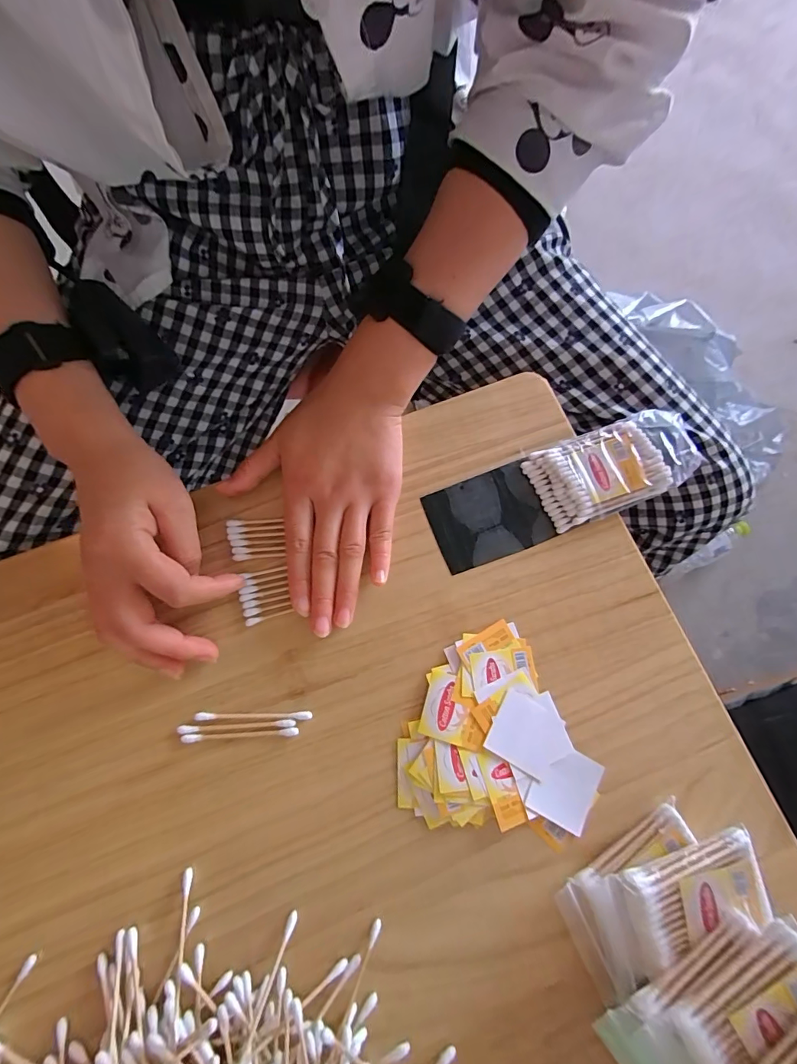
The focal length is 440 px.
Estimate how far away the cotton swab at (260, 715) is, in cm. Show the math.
Endpoints: (194, 716), (312, 715)
True size ≈ 7.4 cm
Size in pixels = √((312 − 194)² + (716 − 715)²) = 118 px
Distance from the camera = focal length × true size / size in pixels = 440 × 7.4 / 118 = 27.6 cm
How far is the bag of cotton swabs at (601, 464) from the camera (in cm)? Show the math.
Endpoints: (538, 498), (691, 439)
True size ≈ 11.8 cm
Size in pixels = √((691 − 538)² + (498 − 439)²) = 164 px
Distance from the camera = focal length × true size / size in pixels = 440 × 11.8 / 164 = 31.7 cm
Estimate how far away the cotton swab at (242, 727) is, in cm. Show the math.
Endpoints: (179, 726), (297, 728)
True size ≈ 7.3 cm
Size in pixels = √((297 − 179)² + (728 − 726)²) = 118 px
Distance from the camera = focal length × true size / size in pixels = 440 × 7.3 / 118 = 27.2 cm
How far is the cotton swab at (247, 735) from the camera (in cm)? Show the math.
Endpoints: (180, 738), (299, 731)
True size ≈ 7.3 cm
Size in pixels = √((299 − 180)² + (738 − 731)²) = 119 px
Distance from the camera = focal length × true size / size in pixels = 440 × 7.3 / 119 = 27.0 cm
